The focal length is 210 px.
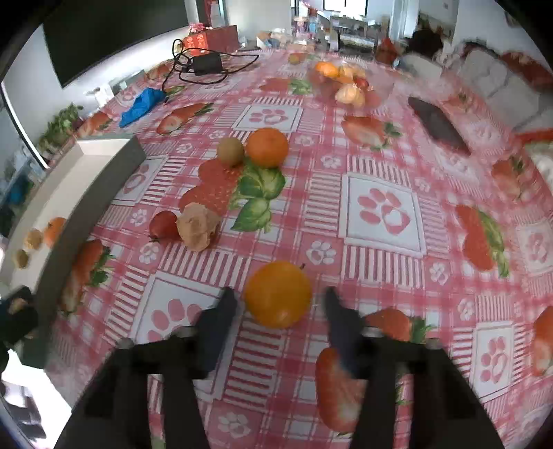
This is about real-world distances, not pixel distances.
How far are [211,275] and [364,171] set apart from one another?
15.7 cm

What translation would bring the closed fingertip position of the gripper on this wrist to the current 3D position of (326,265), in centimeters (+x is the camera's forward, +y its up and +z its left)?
(0.7, 1.7, -3.0)

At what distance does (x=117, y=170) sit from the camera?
170 mm

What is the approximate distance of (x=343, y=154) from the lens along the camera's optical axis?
19.1cm

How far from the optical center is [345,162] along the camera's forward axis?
185 mm

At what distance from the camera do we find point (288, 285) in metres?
0.103

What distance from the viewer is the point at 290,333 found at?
0.116 metres

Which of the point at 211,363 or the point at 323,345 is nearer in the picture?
the point at 211,363

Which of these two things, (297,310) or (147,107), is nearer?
(297,310)

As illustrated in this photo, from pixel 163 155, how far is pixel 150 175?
32mm

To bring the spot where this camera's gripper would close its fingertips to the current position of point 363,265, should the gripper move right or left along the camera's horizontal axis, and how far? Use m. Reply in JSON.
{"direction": "right", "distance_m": 0.056}

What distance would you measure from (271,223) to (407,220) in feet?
0.364

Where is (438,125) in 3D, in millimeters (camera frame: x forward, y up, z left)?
(227, 169, -245)

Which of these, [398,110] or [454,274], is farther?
[398,110]

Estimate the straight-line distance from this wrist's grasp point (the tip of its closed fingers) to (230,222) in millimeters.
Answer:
64

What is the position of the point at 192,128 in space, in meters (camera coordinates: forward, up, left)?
(0.226, 0.133, 0.107)

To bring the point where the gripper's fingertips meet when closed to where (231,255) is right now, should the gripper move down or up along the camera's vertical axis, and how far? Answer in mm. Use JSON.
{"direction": "up", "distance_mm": 23}

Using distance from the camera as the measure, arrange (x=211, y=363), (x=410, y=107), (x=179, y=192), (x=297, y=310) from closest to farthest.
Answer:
1. (x=211, y=363)
2. (x=297, y=310)
3. (x=179, y=192)
4. (x=410, y=107)

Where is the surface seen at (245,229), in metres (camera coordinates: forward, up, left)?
(0.151, 0.004, 0.024)

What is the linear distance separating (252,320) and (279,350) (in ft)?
0.080

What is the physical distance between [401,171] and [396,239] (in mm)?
84

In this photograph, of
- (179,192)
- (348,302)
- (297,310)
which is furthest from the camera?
(179,192)

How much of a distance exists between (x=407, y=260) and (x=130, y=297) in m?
0.206

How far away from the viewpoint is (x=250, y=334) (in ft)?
0.379

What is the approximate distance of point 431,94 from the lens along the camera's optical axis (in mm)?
329

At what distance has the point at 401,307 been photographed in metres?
0.119

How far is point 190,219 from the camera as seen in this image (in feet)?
0.436
